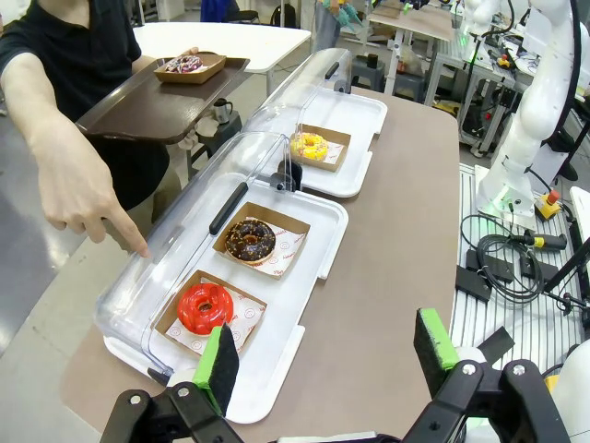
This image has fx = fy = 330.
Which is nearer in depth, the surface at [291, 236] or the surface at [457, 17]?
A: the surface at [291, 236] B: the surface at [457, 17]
A
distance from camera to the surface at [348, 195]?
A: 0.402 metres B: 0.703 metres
B
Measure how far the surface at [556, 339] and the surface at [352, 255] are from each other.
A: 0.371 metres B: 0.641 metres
B
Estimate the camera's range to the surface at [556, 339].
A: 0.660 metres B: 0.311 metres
A
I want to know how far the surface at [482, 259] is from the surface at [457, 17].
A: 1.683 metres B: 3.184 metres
B
